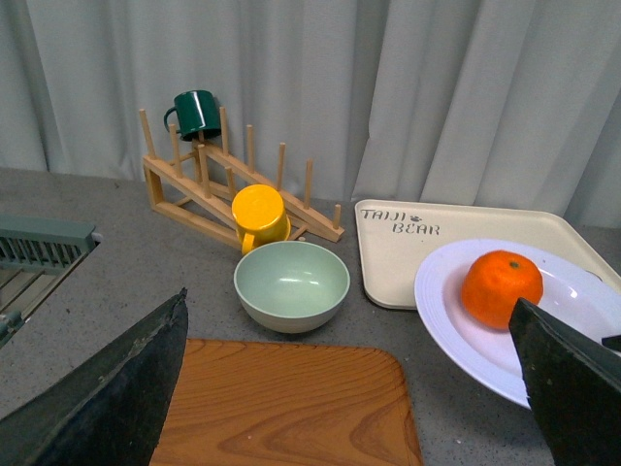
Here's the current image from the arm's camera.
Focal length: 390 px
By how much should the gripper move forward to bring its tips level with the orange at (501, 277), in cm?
25.0

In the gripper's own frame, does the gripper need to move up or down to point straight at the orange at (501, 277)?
down

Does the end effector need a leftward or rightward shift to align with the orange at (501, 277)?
right

